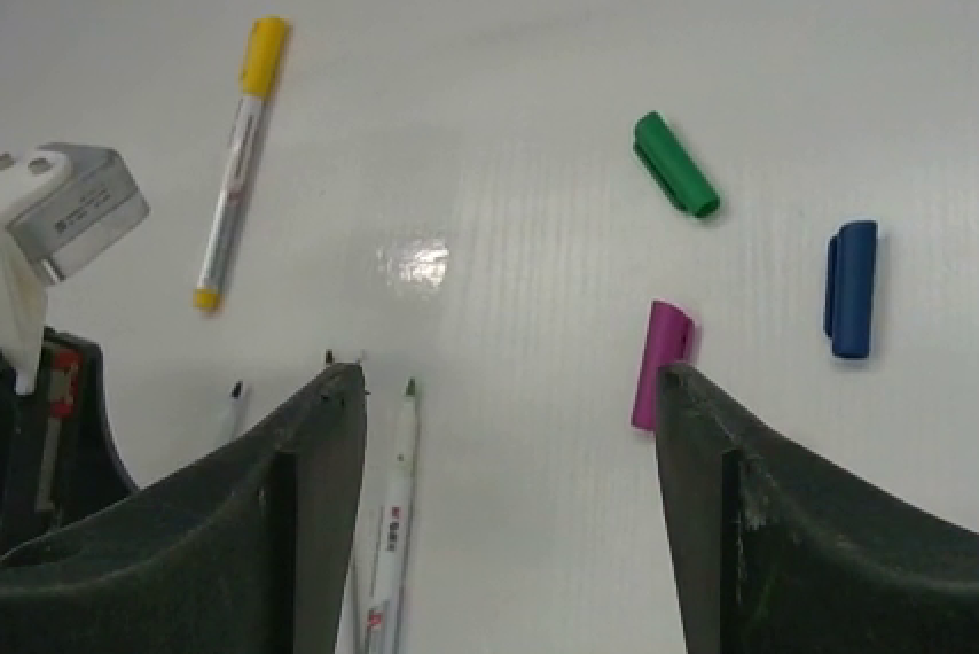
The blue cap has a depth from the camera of 10.6in.
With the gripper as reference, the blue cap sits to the right.
